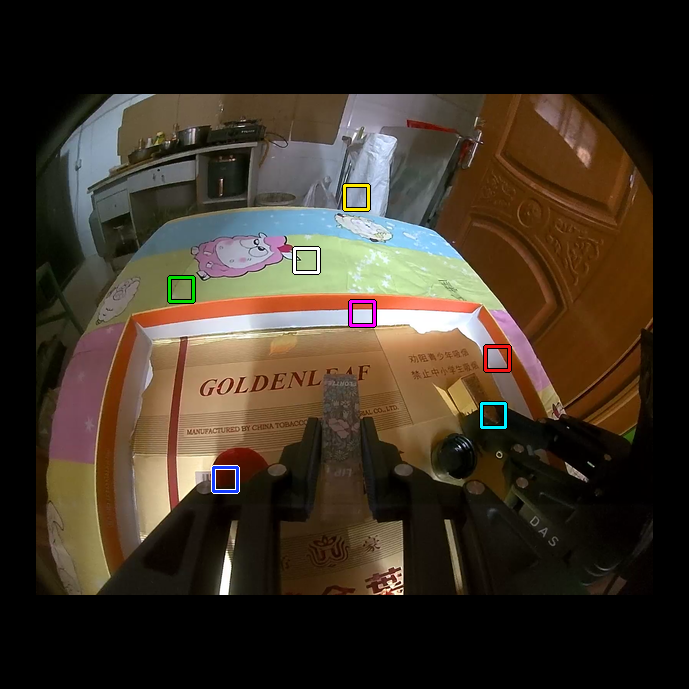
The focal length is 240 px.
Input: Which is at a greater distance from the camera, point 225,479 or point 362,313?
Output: point 362,313
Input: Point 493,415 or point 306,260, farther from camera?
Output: point 306,260
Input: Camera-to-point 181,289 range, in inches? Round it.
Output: 7
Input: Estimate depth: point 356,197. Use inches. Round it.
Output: 40
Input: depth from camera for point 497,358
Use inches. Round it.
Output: 7
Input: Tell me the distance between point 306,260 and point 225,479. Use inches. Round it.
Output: 9
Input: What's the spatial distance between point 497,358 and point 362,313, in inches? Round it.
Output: 5
